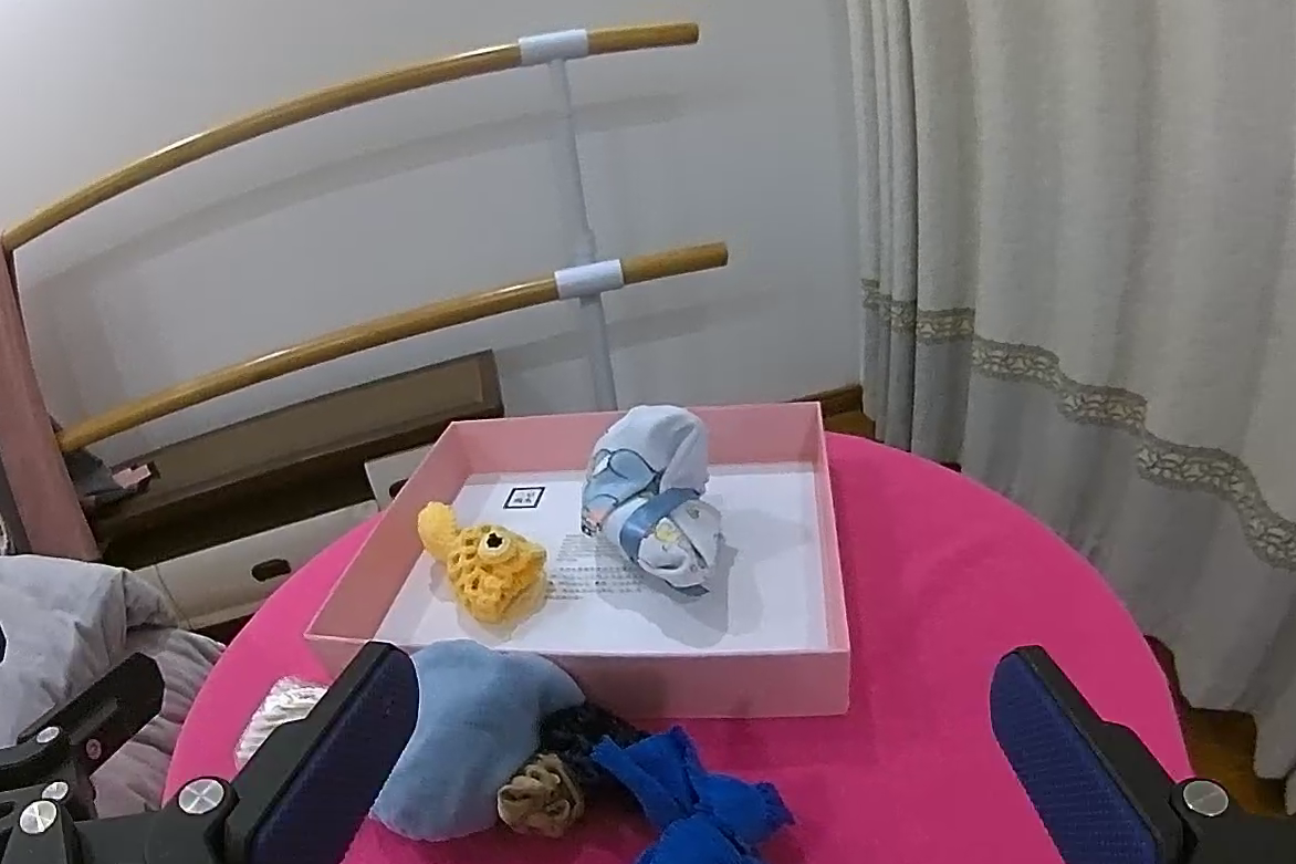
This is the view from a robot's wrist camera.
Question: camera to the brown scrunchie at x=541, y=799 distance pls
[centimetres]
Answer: 24.9cm

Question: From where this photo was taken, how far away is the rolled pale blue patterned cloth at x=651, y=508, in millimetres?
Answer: 383mm

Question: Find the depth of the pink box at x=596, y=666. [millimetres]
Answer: 299mm

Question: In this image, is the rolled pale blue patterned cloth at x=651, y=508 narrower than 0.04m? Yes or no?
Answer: No

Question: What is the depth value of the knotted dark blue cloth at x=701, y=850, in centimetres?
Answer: 21.7cm

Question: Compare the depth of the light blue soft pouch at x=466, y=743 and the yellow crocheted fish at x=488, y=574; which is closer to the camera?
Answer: The light blue soft pouch

